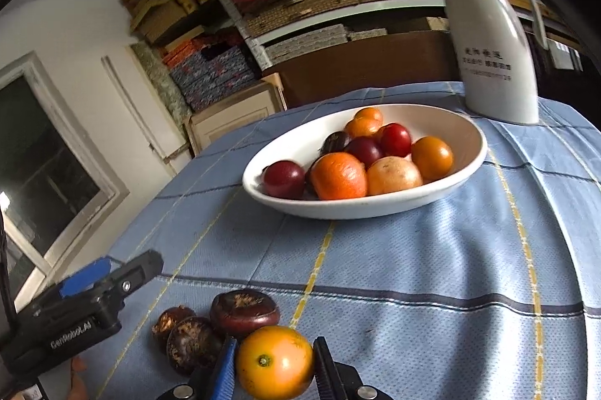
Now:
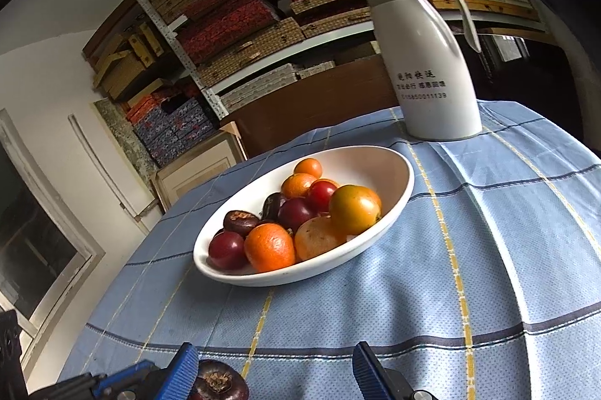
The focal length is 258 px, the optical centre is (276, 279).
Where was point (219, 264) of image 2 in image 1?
[274, 191]
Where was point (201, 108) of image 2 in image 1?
[243, 57]
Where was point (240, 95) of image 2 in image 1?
[286, 49]
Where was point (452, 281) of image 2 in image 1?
[521, 248]
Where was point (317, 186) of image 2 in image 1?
[390, 128]
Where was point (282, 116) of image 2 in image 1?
[328, 74]
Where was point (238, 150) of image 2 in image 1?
[279, 102]
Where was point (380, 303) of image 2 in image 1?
[454, 255]
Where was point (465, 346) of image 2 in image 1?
[534, 313]
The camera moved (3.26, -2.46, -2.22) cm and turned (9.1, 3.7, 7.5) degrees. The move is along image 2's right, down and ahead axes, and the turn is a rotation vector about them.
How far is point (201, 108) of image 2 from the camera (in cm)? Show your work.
Match in image 1: (243, 57)
Lens distortion: too large to triangulate
Depth ≈ 114.5 cm
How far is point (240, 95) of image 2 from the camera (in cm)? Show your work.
Match in image 1: (286, 49)
Lens distortion: too large to triangulate
Depth ≈ 103.8 cm
